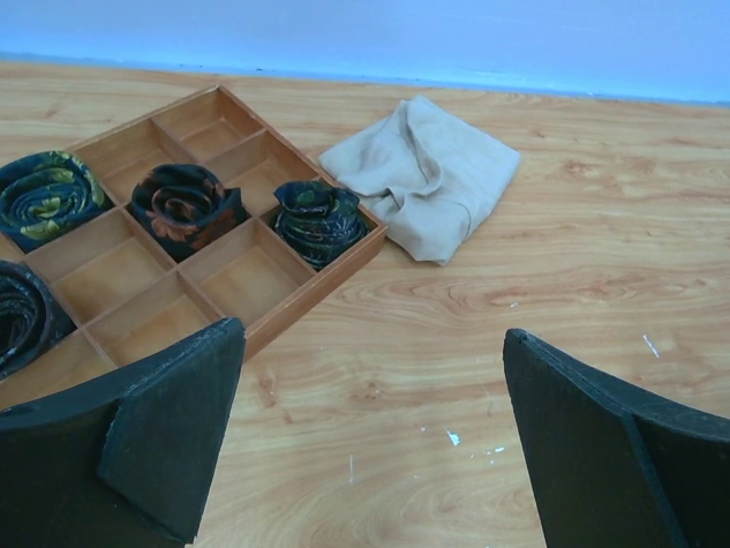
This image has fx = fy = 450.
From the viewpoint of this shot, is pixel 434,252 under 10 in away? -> No
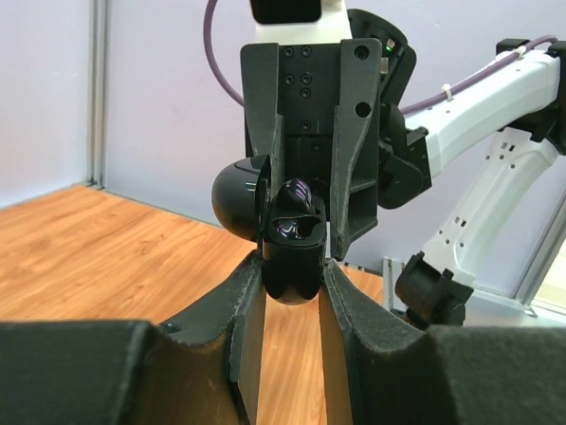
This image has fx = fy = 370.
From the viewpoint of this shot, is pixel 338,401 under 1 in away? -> No
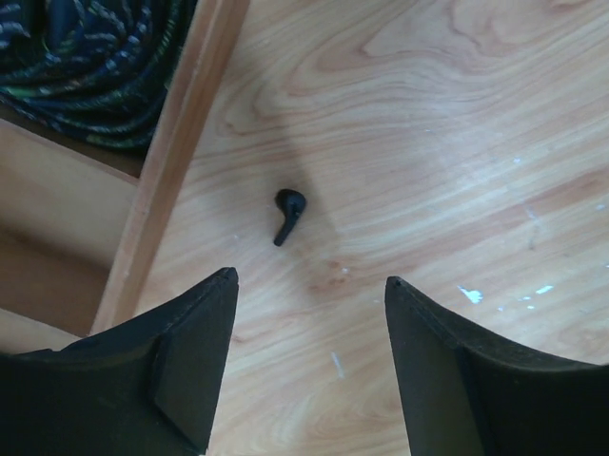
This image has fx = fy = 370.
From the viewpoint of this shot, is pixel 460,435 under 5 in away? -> Yes
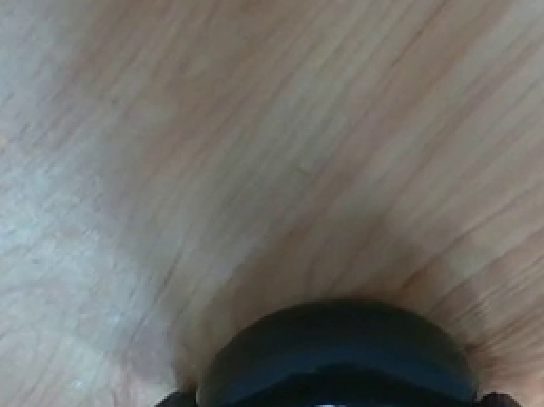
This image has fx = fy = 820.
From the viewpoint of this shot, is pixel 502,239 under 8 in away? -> Yes
